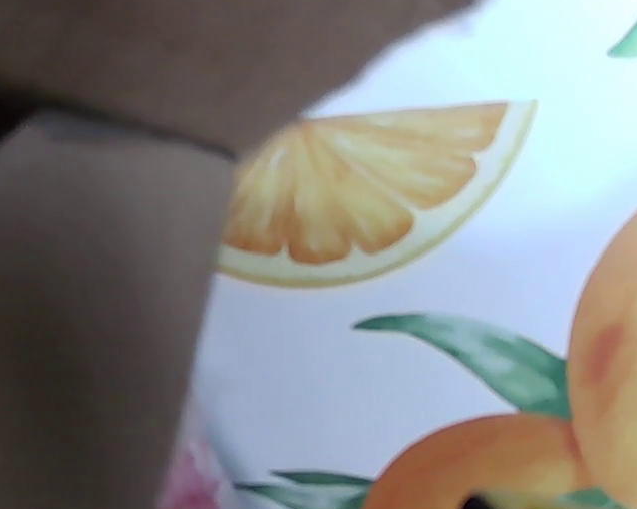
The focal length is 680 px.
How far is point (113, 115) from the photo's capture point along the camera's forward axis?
0.340ft

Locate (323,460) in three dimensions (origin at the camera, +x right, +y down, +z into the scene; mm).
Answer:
(10, 180, 570)

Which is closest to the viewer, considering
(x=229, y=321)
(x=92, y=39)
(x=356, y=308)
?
(x=92, y=39)

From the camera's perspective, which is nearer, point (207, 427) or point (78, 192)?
point (78, 192)

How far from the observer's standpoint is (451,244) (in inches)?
19.07

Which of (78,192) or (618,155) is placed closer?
(78,192)

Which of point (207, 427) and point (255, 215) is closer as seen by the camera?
point (255, 215)

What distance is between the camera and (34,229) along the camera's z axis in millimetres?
100

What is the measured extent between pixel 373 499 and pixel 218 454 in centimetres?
15.2

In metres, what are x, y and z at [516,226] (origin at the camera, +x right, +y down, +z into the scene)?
(0.145, -0.018, 0.467)

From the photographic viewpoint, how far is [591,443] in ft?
1.625

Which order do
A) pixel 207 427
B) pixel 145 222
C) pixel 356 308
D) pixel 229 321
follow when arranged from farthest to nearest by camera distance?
pixel 207 427 → pixel 229 321 → pixel 356 308 → pixel 145 222

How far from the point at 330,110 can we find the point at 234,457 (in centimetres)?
32.4

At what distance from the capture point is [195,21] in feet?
0.275

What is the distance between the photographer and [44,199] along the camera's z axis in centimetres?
10.0

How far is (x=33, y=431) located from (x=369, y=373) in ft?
1.453

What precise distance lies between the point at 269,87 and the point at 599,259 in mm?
417

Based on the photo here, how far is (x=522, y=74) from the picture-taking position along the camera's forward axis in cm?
43.4

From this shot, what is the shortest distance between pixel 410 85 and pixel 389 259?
128 millimetres

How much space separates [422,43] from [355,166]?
10.3 cm

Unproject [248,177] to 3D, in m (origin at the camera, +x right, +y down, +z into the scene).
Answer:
(-0.054, -0.059, 0.514)

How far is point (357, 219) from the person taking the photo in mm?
498

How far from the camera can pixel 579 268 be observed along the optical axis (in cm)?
46.1
